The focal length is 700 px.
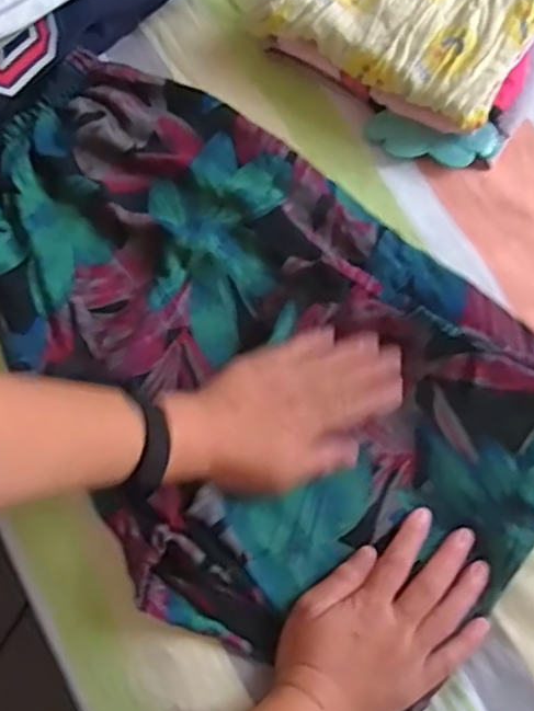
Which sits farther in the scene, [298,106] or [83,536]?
[298,106]

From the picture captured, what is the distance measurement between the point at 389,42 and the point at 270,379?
292mm

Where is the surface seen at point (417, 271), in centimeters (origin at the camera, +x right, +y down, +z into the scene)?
(12.1, -6.8, 56.5)

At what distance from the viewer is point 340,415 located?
53.8cm

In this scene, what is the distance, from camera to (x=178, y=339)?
0.554m

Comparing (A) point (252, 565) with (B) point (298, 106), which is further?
(B) point (298, 106)

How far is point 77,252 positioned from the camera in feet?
1.871

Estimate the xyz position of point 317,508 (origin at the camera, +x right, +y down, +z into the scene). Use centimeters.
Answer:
(3.8, 11.7, 53.1)

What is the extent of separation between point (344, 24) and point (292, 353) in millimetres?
274

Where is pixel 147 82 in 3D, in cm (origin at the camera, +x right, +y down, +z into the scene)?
(-10.1, -23.1, 58.5)

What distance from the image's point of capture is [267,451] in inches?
20.32

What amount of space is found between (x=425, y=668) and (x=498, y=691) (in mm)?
64

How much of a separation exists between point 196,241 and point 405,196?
0.182 m

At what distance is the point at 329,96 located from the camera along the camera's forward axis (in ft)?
2.114

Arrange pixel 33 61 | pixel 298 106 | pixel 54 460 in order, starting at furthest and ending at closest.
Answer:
pixel 298 106, pixel 33 61, pixel 54 460

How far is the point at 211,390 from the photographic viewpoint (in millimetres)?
519

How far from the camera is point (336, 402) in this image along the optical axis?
53.8 cm

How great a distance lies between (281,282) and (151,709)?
0.336 m

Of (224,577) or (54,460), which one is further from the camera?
(224,577)

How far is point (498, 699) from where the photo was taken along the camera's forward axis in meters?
0.509

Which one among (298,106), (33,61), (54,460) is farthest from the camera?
(298,106)

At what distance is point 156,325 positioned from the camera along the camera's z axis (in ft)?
1.820

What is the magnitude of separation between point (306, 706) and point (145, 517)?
0.543 ft
